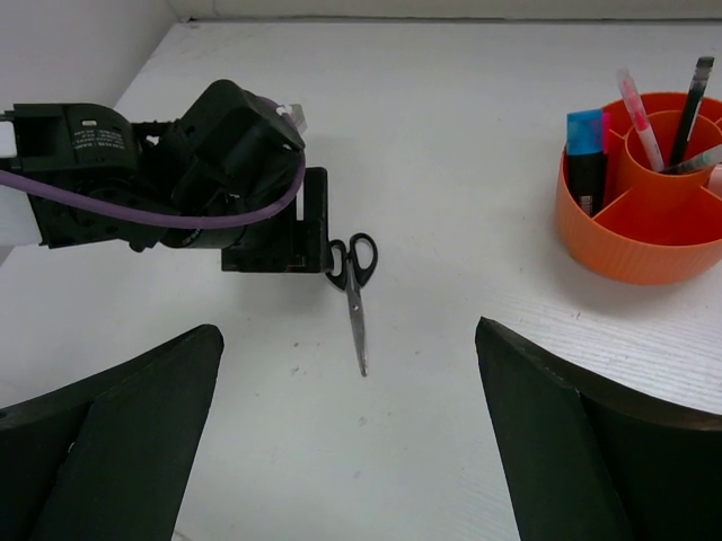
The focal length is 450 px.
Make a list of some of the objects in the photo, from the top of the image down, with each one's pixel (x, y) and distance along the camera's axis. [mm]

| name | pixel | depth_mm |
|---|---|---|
| pink pen | [628, 91] | 307 |
| black pen | [694, 99] | 308 |
| orange pen holder | [652, 228] | 354 |

